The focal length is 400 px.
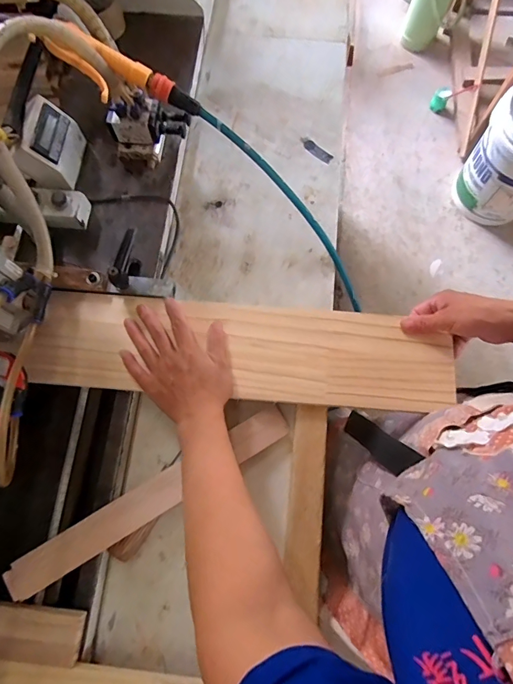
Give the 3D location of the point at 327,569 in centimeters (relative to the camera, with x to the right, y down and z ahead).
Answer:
(9.2, 29.4, 51.8)

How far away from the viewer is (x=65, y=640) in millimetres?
414

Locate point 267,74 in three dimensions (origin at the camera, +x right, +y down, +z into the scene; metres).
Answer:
(0.019, -0.443, 0.664)

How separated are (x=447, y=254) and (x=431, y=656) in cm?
149.6

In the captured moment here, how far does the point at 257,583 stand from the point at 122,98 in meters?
0.565

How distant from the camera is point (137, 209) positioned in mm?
574

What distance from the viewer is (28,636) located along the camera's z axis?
41.5 centimetres

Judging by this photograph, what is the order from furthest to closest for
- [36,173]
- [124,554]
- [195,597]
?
[36,173], [124,554], [195,597]

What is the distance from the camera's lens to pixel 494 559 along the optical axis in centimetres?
19.4

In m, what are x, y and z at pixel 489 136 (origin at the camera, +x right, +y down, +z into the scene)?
(0.727, -0.640, 1.250)

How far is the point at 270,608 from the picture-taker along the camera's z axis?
0.276 meters

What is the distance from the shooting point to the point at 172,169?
23.41 inches

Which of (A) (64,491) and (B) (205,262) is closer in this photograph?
(A) (64,491)

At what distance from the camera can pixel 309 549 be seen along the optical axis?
440 mm

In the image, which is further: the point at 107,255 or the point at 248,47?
the point at 248,47

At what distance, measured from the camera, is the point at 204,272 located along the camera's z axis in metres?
0.572

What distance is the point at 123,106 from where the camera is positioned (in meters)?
0.526

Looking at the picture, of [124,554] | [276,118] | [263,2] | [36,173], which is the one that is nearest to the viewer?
[124,554]

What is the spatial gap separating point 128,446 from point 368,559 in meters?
0.301

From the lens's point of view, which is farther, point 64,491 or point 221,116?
point 221,116

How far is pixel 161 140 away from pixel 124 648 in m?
0.636

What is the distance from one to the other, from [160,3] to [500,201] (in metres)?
1.177

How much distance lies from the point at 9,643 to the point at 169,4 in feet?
2.959
